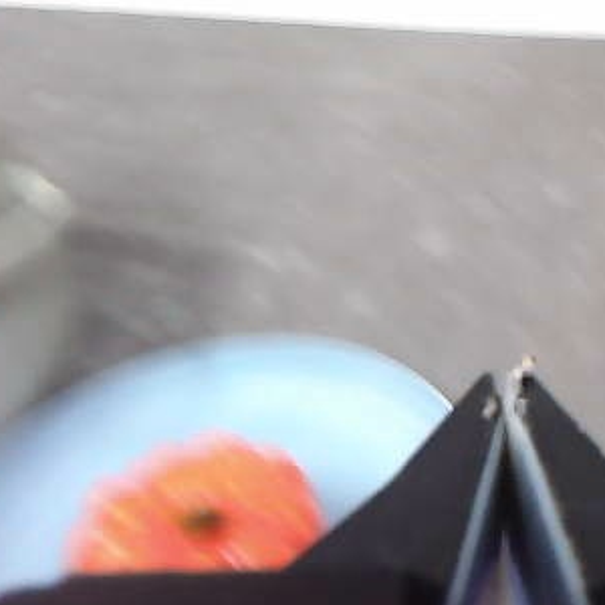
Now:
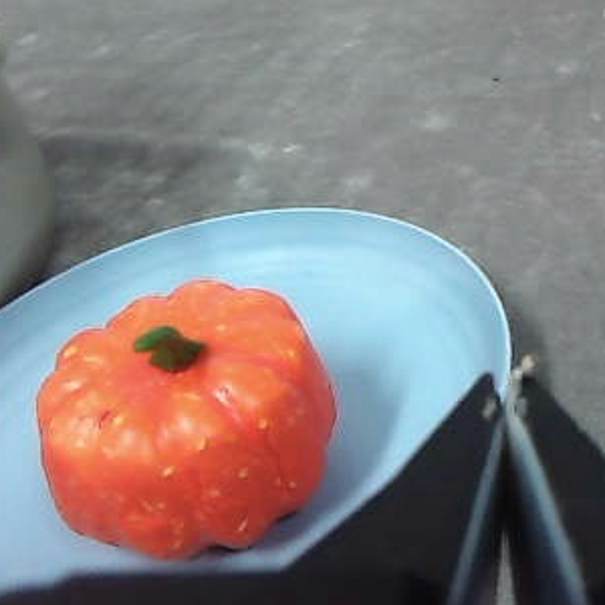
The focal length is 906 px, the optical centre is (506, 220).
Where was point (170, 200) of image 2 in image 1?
[180, 300]
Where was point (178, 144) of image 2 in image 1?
[192, 243]
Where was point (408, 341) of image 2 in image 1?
hidden
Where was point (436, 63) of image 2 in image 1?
[438, 176]
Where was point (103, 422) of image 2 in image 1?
hidden
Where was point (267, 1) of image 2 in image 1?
[280, 85]
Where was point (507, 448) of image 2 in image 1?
on the gripper
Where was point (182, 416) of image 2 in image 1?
hidden
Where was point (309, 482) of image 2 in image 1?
out of view
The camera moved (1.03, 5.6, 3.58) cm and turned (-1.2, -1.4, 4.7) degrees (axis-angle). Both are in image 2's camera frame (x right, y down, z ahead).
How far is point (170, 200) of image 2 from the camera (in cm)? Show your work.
Match in image 1: (180, 300)
Lens distortion: small
With the camera's turn undone = (180, 300) rotated by (1.2, 1.4, -4.7) degrees = (212, 306)
Disparity in y = 306 - 200 = 106 px
Pixels from centre = 306 - 220 = 86 px
Depth = (focal length * move down - pixels from centre * move ahead) / disparity = (906 * 5.6 - 86 * 3.58) / 106 = (5073.6 - 307.88) / 106 = 4765.72 / 106 = 45.0 cm
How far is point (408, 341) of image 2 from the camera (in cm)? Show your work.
Match in image 1: hidden, so can't triangulate
Depth ≈ 32.5 cm
